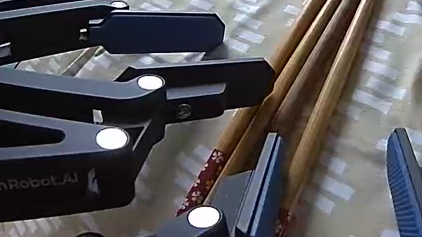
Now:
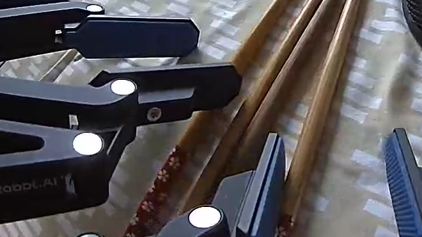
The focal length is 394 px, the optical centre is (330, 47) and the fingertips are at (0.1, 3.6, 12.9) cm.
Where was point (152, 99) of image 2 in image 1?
[181, 95]
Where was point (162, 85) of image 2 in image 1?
[191, 80]
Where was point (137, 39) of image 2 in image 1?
[161, 34]
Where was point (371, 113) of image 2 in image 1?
[395, 103]
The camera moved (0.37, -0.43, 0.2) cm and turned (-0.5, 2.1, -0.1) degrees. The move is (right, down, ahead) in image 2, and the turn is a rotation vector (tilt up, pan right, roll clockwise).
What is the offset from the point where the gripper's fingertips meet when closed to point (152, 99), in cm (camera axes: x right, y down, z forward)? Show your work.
Match in image 1: (181, 95)
Lens distortion: too large to triangulate
Depth ≈ 11.3 cm
Right of the camera ≈ -5.5 cm
Down from the camera ≈ 1.6 cm
From the fingertips = (right, down, depth) - fingertips = (-5.5, 1.6, 11.3) - (0.1, 3.6, 12.9) = (-5.6, -2.0, -1.6) cm
Between the fingers? no
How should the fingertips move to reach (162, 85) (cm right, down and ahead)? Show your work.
Match in image 1: (191, 80)
Lens distortion: too large to triangulate
Depth ≈ 12.2 cm
Right of the camera ≈ -5.6 cm
Down from the camera ≈ 1.2 cm
From the fingertips = (right, down, depth) - fingertips = (-5.6, 1.2, 12.2) - (0.1, 3.6, 12.9) = (-5.7, -2.4, -0.7) cm
Between the fingers? no
